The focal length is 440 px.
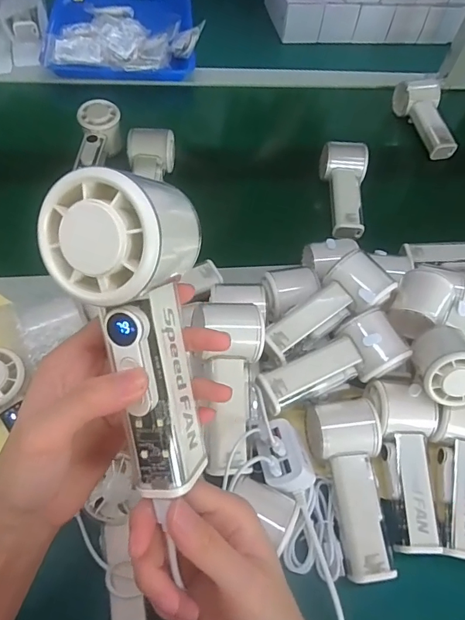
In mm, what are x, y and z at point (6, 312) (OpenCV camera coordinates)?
(-222, 2, 436)

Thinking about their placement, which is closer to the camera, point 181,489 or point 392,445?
point 181,489

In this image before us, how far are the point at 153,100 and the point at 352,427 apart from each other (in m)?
0.679

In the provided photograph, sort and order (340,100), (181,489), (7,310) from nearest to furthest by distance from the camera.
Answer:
(181,489) → (7,310) → (340,100)

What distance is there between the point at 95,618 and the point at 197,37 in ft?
2.694

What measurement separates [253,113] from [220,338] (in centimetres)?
105.0

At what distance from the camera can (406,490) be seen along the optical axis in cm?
40.9

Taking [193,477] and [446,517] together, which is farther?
[446,517]

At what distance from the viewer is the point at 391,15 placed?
0.856 meters

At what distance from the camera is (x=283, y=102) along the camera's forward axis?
111.7cm

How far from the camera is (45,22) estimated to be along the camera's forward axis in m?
0.746

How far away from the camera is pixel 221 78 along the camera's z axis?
2.580 ft

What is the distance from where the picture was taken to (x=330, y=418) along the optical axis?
0.414 metres

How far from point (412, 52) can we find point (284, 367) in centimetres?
85.4

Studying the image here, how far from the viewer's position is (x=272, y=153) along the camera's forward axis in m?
1.184

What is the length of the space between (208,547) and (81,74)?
2.466ft

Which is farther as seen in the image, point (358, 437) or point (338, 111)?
point (338, 111)

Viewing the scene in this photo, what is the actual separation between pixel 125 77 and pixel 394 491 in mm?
709

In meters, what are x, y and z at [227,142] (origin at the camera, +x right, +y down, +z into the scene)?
(-0.013, -0.448, 1.185)

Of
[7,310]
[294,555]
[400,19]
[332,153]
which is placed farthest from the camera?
[400,19]

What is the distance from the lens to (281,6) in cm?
82.8

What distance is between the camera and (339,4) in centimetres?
82.3

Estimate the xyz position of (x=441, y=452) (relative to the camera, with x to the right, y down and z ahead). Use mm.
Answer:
(203, 139, 432)
